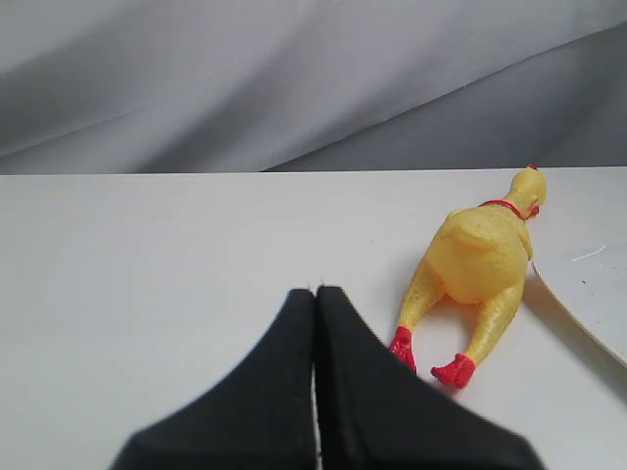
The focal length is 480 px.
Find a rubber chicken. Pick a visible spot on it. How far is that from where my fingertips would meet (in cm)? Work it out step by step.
Where the fingertips would meet: pixel (318, 341), depth: about 12.0 cm
Rubber chicken: pixel (477, 262), depth: about 35.8 cm
Forward = object depth - fingertip depth = 35.8 - 12.0 = 23.8 cm
Right of the fingertips: about 12.1 cm
Down from the fingertips: about 0.5 cm
Straight-line distance = sqrt(forward^2 + right^2 + down^2) = sqrt(23.8^2 + 12.1^2 + 0.5^2) = 26.7 cm
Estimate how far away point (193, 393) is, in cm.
33.2
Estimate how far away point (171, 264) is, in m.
0.459
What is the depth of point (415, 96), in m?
0.835
